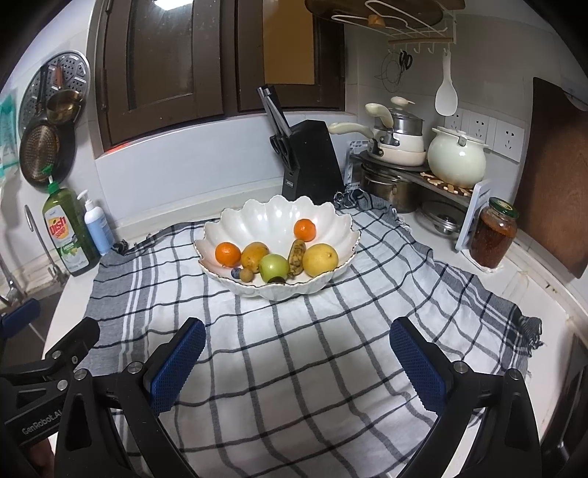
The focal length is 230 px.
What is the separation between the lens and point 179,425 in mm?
182

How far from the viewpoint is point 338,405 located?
0.704 feet

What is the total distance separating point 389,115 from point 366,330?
45.4cm

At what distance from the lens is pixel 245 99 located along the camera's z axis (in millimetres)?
523

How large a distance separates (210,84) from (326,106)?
0.38m

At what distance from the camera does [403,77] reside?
46.1 cm

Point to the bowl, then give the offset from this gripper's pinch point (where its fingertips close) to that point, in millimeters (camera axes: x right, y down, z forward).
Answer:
[279,235], offset (-38, -73, 356)

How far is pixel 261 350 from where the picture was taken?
0.28m

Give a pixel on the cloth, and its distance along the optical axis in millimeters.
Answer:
[294, 368], 258 millimeters

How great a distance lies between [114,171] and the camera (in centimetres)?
41.4

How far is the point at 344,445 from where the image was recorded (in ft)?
0.57

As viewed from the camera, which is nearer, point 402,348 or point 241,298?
point 402,348

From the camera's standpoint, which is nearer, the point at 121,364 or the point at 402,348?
the point at 402,348

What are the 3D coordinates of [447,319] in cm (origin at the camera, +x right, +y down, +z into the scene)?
(24.0, 10.6, 29.5)

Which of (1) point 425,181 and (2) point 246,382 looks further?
(1) point 425,181

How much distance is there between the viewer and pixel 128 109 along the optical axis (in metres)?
0.38

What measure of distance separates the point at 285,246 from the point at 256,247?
85 mm

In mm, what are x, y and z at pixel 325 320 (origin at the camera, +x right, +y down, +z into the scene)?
(40, 98, 317)

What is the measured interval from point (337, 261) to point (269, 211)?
22.0cm
